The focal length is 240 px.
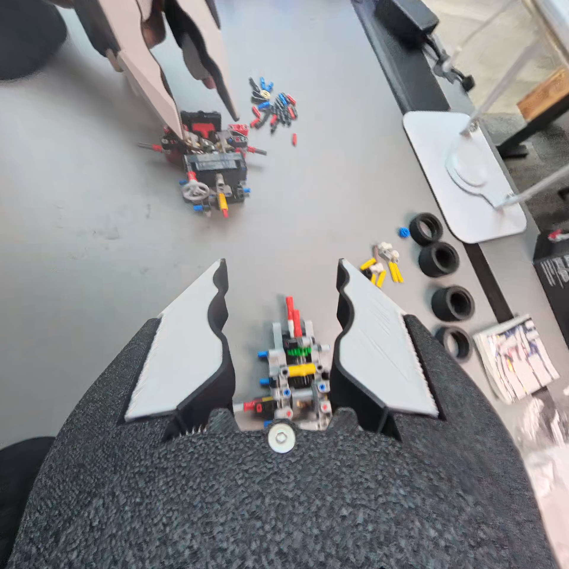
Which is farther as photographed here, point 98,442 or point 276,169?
point 276,169

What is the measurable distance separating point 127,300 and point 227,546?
8.65 inches

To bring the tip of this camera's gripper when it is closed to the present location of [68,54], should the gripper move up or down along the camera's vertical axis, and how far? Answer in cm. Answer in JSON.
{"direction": "up", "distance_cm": 23.4}

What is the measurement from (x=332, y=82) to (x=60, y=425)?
1.659ft

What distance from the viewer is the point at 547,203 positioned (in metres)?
1.633

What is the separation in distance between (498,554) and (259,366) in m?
0.200

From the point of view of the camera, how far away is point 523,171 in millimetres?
1659

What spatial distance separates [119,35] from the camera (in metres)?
0.171

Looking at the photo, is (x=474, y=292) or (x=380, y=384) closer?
(x=380, y=384)

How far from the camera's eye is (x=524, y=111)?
179.1 cm

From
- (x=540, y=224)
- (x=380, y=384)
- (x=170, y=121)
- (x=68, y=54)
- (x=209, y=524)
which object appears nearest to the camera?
(x=209, y=524)

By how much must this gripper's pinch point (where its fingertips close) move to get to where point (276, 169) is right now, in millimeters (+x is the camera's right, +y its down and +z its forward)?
(-9, -126, 138)

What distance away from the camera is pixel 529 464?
247mm

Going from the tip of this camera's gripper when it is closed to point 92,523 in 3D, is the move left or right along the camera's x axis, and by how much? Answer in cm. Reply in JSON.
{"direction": "left", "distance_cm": 3.3}

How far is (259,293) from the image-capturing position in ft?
0.805

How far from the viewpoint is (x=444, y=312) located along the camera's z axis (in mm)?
281

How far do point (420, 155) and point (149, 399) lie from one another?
44.4cm

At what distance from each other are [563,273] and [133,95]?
596mm

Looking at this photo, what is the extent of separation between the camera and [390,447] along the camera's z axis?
0.165 feet

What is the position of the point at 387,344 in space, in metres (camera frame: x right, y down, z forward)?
(0.034, 0.020, 0.079)

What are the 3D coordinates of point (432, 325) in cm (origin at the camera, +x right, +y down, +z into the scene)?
(17.9, 4.9, 28.9)

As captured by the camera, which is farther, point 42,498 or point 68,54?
point 68,54

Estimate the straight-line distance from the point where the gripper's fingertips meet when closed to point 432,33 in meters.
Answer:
0.608

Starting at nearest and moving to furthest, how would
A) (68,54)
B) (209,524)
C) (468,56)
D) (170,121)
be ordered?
1. (209,524)
2. (170,121)
3. (68,54)
4. (468,56)

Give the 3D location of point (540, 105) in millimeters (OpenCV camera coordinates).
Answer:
(1834, -1279, 1707)

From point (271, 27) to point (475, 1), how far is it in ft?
10.693

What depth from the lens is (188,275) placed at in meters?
0.232
